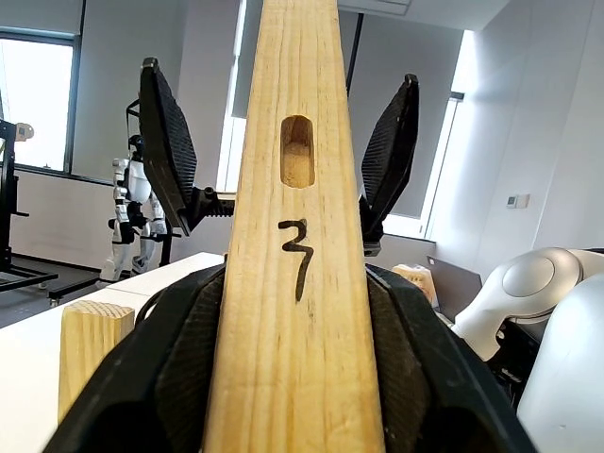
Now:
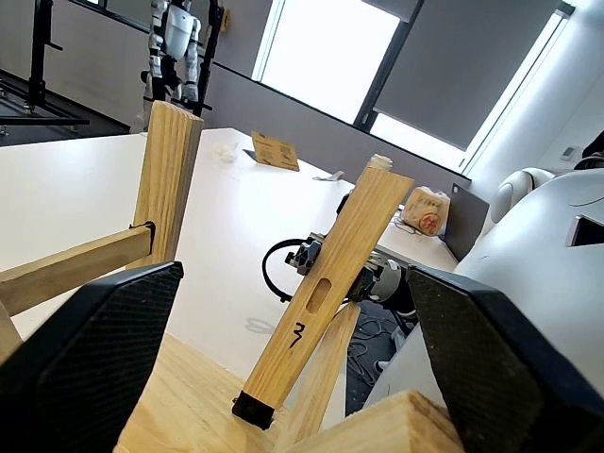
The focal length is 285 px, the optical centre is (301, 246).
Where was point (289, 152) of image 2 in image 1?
hidden
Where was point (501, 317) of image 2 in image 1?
on the gripper
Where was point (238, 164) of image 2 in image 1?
hidden
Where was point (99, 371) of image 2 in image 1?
on the gripper
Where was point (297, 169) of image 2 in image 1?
hidden
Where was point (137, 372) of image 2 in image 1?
on the gripper
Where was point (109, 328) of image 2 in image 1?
on the gripper
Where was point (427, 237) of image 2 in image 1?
hidden
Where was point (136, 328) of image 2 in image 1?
on the gripper
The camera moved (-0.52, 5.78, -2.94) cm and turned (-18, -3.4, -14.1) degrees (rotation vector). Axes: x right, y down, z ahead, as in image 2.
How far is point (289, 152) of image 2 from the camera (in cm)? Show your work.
Same point in image 1: hidden, so can't triangulate
Depth by eye ~ 119.1 cm
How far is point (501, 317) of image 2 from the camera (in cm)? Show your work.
Same point in image 1: it moves with the camera, so can't triangulate
Depth by eye ~ 6.0 cm
